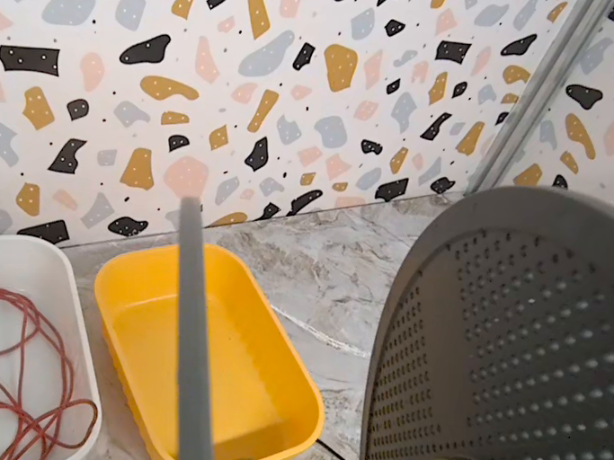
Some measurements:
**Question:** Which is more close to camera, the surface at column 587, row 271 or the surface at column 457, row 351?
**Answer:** surface at column 587, row 271

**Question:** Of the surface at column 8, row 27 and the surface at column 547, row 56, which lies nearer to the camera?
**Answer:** surface at column 8, row 27

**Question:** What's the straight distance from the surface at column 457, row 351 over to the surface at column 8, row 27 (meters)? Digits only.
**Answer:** 0.51

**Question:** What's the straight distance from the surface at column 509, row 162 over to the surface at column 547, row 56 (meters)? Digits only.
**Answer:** 0.14

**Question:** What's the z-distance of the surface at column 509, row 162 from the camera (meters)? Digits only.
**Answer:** 0.99

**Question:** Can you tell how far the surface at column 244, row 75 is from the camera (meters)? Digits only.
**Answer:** 0.68

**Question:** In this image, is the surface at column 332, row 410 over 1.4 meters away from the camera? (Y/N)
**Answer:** N

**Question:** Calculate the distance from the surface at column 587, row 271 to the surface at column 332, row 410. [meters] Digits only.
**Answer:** 0.54

